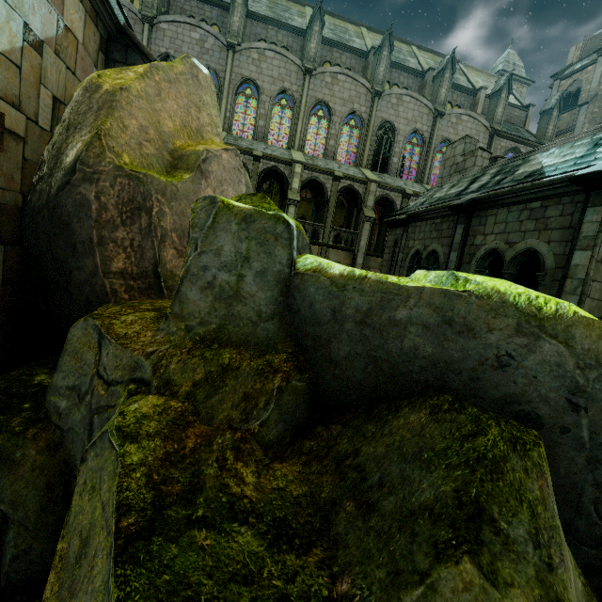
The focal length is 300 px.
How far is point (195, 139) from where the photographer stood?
514cm

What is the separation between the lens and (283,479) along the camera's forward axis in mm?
1744

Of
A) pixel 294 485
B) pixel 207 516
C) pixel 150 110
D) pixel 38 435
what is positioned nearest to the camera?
pixel 207 516

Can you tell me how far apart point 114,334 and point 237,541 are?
1786 millimetres

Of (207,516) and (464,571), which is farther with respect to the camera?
(207,516)

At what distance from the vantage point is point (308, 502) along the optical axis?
166 centimetres

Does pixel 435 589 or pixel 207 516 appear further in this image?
pixel 207 516

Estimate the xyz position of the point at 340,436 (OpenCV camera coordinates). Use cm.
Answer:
(26, 87, 193)

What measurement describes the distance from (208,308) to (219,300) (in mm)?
108

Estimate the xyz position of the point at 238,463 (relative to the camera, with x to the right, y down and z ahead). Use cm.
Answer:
(-35, 91, 169)

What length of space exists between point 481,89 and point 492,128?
571 centimetres

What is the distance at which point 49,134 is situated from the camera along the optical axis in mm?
5211

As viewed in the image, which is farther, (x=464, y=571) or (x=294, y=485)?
(x=294, y=485)

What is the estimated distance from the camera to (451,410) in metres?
1.62

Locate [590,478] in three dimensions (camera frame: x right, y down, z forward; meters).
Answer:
(1.43, 0.88, 1.49)

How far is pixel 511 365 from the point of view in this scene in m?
1.57

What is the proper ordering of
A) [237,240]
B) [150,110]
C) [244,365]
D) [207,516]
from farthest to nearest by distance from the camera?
[150,110] → [237,240] → [244,365] → [207,516]

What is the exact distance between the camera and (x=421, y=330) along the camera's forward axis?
1.81 meters

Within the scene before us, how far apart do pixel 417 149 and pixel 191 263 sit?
45643 millimetres

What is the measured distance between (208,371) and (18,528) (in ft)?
6.30

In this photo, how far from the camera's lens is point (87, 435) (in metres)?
2.33

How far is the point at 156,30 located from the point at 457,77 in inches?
1152

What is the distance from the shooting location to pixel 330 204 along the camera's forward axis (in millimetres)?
23078
